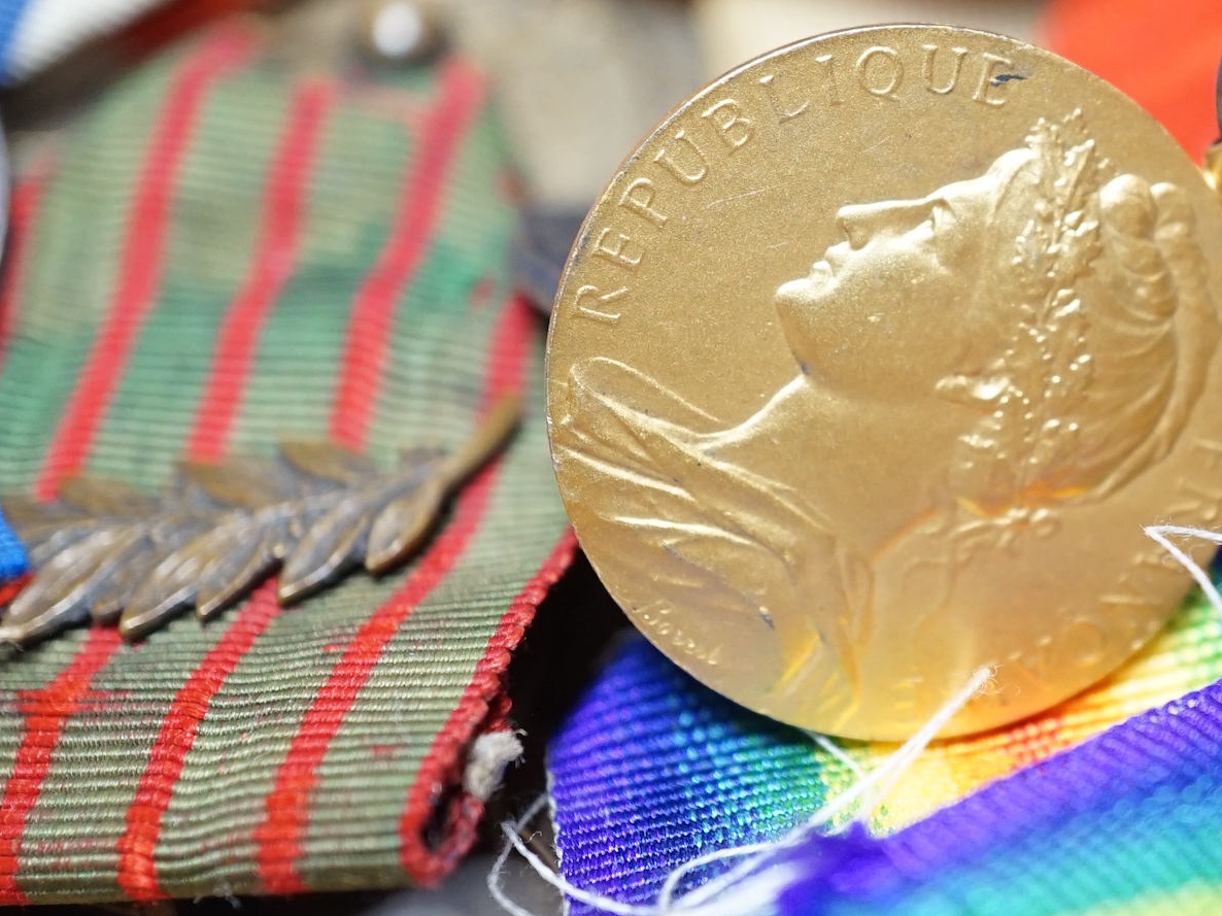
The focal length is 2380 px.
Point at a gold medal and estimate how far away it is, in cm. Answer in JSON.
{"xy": [904, 380], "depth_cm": 8.7}
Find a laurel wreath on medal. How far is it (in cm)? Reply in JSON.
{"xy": [232, 529], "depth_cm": 9.5}
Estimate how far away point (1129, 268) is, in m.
0.088
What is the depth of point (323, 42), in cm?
12.0
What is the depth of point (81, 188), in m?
0.111
